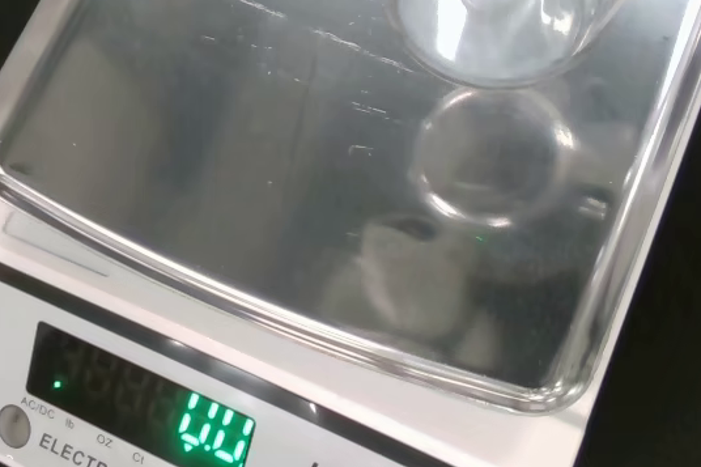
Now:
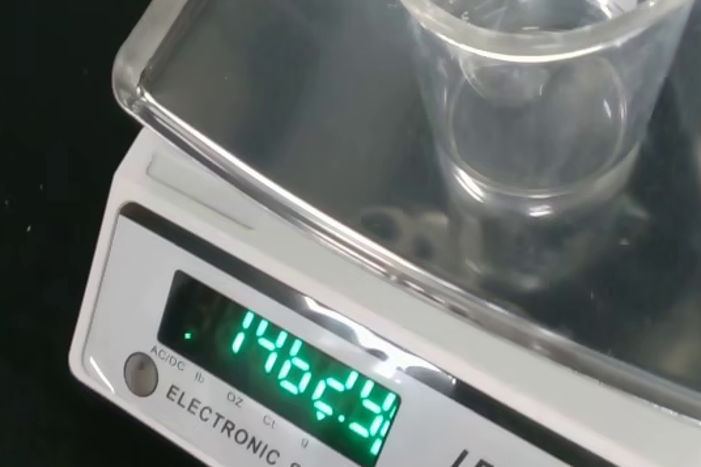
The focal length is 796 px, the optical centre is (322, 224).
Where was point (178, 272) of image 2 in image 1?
[41, 324]
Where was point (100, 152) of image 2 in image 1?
out of view
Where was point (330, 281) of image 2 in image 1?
[185, 321]
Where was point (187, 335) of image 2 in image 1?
[57, 384]
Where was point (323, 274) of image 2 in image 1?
[179, 314]
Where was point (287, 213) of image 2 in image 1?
[136, 262]
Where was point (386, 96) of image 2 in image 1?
[224, 148]
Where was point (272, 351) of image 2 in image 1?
[138, 391]
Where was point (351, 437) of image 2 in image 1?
[216, 464]
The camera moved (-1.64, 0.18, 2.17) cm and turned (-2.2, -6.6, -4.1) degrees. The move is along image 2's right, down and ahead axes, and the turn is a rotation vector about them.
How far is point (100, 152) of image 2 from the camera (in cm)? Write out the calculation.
In image 1: out of view, so can't triangulate
Depth ≈ 30.5 cm
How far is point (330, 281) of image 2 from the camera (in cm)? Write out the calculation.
In image 1: (185, 321)
Lens distortion: small
Without the rotation = (185, 321) rotated by (2.2, 6.6, 4.1) degrees = (273, 282)
Shift in x = 273 − 330 = -57 px
Pixels from centre = 273 − 322 = -49 px
Depth = (focal length × move right − pixels from centre × move ahead) ÷ shift = (796 × (-1.64) − (-49) × 2.17) ÷ (-57) = (-1305.44 − (-106.33)) ÷ (-57) = -1199.11 ÷ (-57) = 21.0 cm
